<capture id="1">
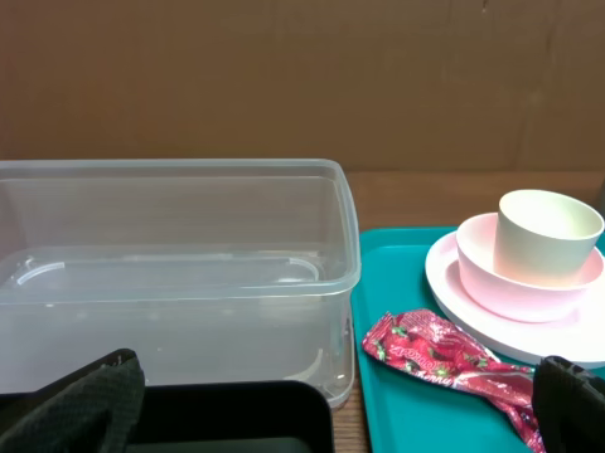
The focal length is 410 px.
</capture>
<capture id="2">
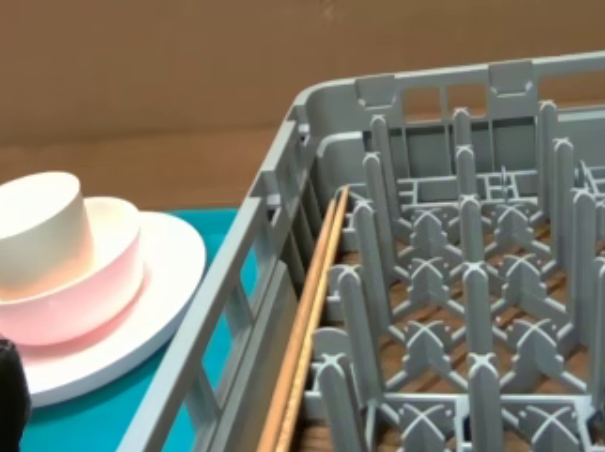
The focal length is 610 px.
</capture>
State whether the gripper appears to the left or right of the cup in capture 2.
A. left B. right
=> B.
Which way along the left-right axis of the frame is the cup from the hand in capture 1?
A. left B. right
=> B.
